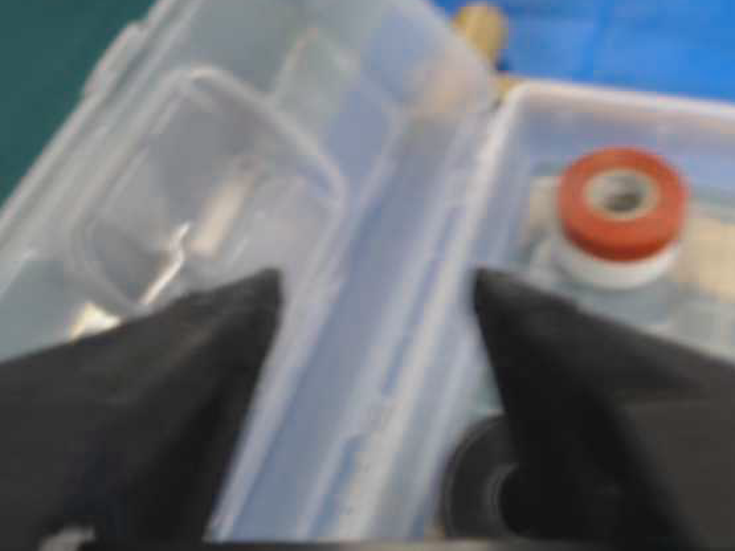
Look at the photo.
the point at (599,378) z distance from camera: 10.0 cm
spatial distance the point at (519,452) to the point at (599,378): 3.8 cm
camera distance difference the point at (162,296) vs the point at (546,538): 27.4 cm
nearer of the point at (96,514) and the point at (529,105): The point at (96,514)
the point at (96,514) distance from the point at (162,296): 31.5 cm
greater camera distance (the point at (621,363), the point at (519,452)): The point at (519,452)
